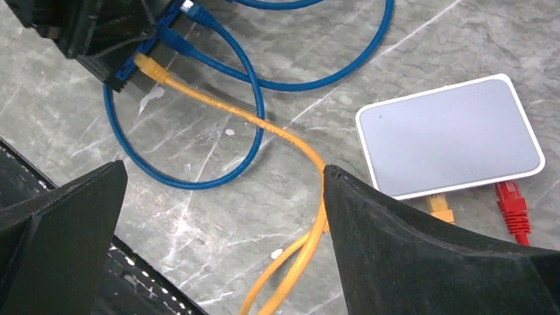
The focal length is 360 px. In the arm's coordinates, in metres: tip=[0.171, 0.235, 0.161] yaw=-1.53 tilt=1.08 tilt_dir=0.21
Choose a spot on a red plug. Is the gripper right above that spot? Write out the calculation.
Red plug: pixel (512, 203)
Going straight down, the gripper lands at: (282, 183)
Offset right in the picture ≈ 0.151 m
Offset up in the picture ≈ -0.013 m
Picture right, in the arm's axes = (cos(yaw), sin(yaw)) = (cos(-1.53), sin(-1.53)) = (0.041, -0.999)
Picture up, in the arm's axes = (-sin(yaw), cos(yaw)) = (0.999, 0.041)
Move = offset right × picture right + offset up × picture up = 0.151 × (0.041, -0.999) + (-0.013) × (0.999, 0.041) = (-0.007, -0.151) m
New position = tip + move = (0.171, 0.235) + (-0.007, -0.151) = (0.164, 0.084) m
Length of the move = √((-0.007)² + (-0.151)²) = 0.151 m
Lined up (within 0.02 m)? 0.151 ≥ 0.02, so no
